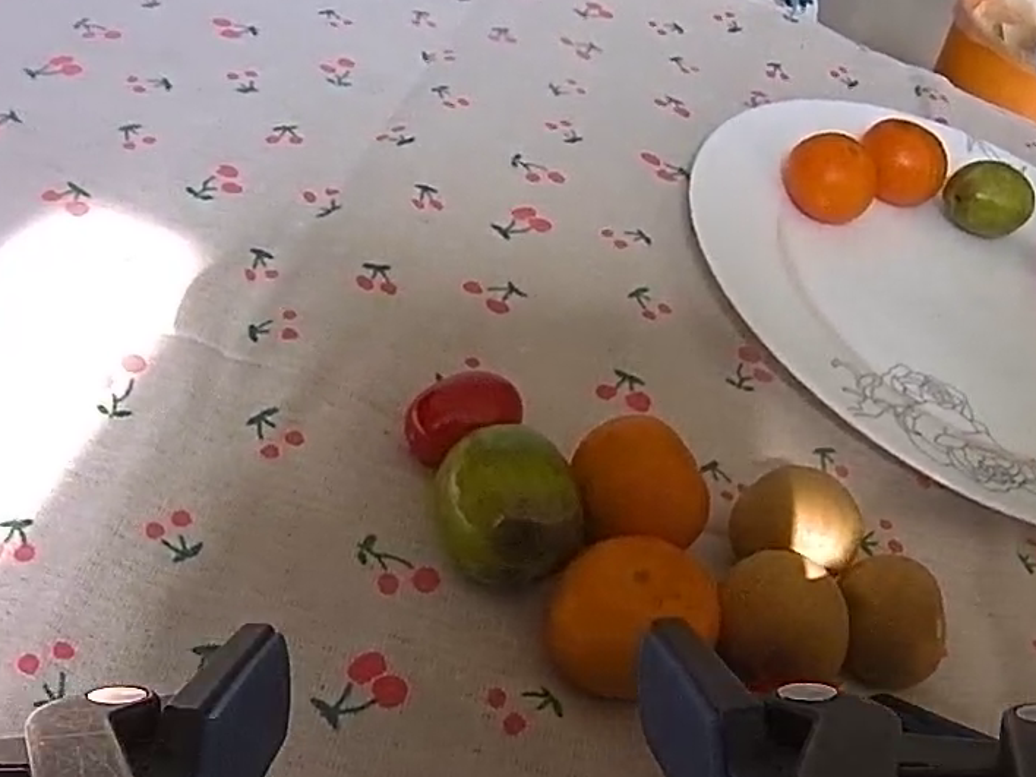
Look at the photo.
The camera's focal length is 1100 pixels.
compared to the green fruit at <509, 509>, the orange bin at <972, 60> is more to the right in this shot.
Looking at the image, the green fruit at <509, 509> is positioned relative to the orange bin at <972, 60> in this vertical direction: down.
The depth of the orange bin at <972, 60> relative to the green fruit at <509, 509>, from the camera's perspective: farther.
